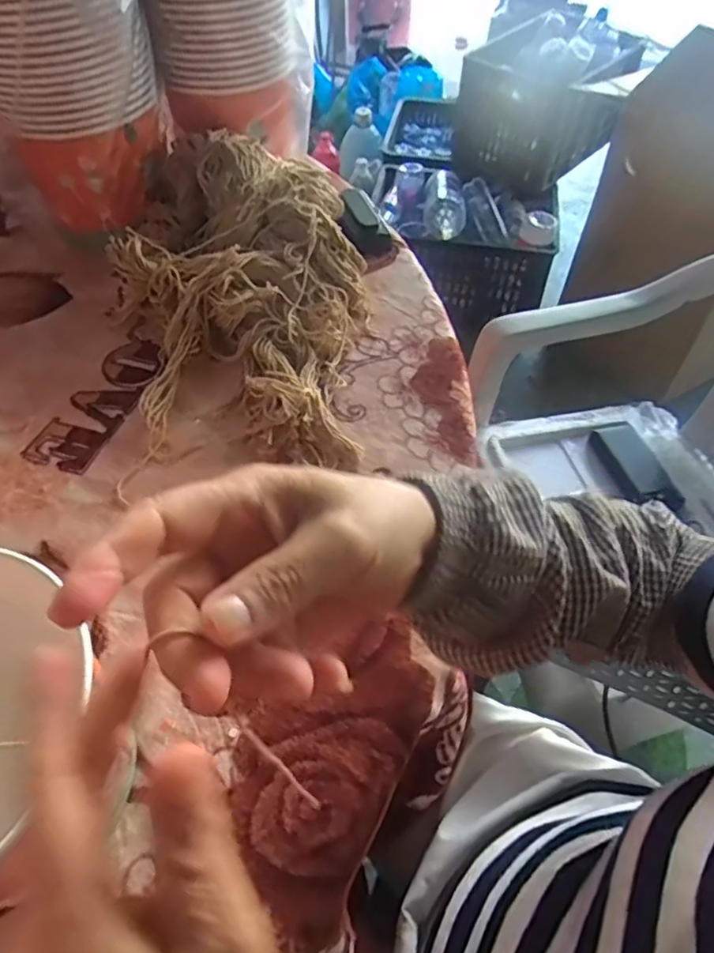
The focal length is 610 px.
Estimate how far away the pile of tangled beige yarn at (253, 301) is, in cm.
56.8
